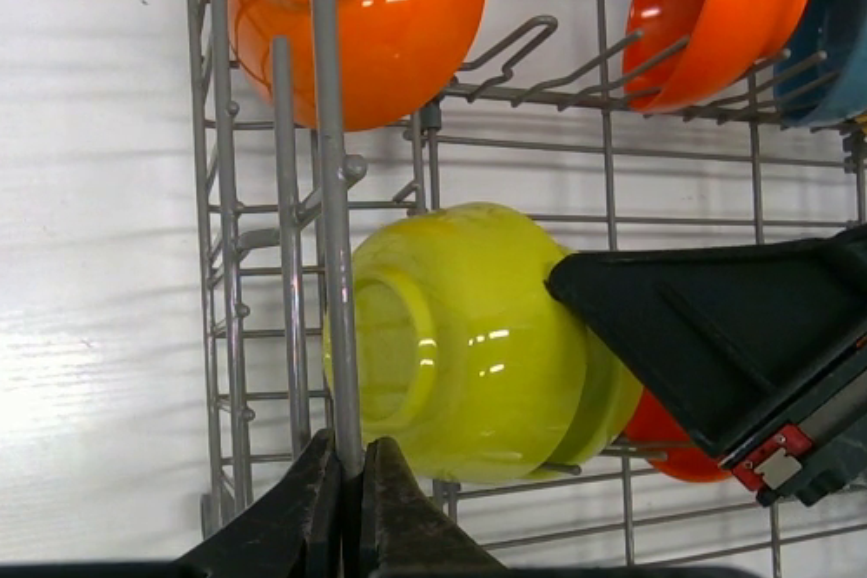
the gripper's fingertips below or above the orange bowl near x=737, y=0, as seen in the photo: Below.
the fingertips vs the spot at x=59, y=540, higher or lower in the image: Higher.
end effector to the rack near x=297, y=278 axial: 3.1 cm.
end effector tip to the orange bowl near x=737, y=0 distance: 26.3 cm.
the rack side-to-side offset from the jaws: 1.4 cm to the left.
